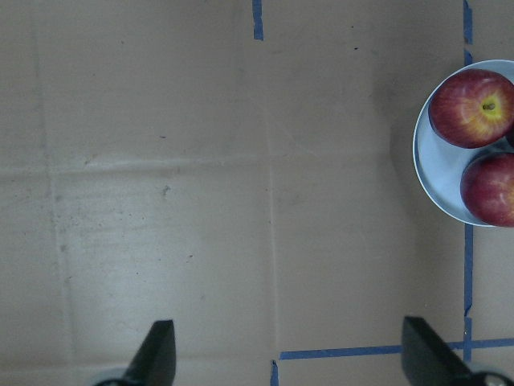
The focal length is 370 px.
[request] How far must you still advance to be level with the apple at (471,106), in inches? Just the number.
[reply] 8.0
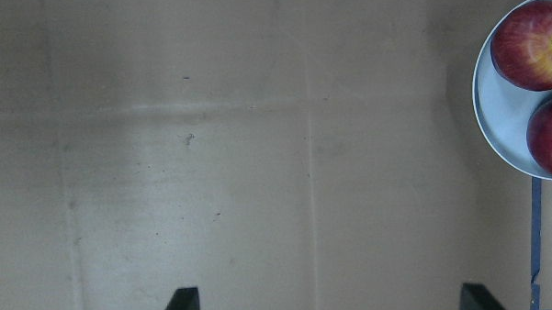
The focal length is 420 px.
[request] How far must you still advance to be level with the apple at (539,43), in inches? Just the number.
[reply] 8.0
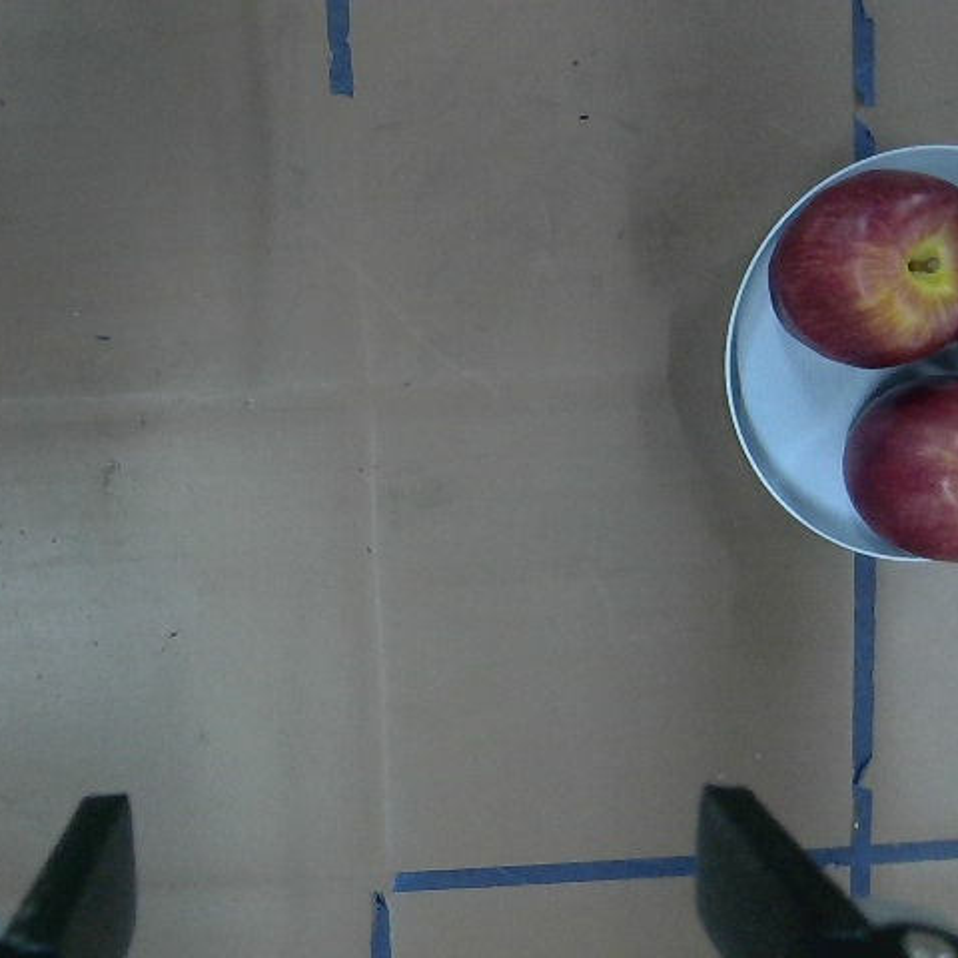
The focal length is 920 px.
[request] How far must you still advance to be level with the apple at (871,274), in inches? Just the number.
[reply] 8.0
